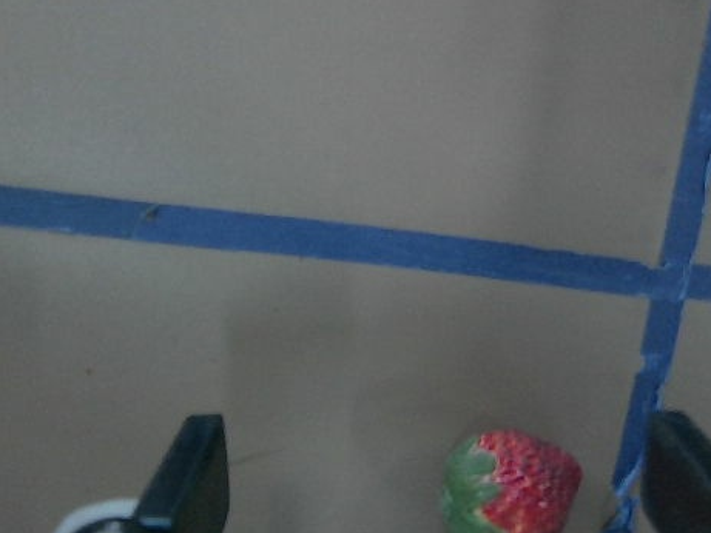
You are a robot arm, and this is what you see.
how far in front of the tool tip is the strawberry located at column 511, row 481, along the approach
The strawberry located at column 511, row 481: 1.7 cm.

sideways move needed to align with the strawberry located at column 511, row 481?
My estimate is 2.1 cm right.

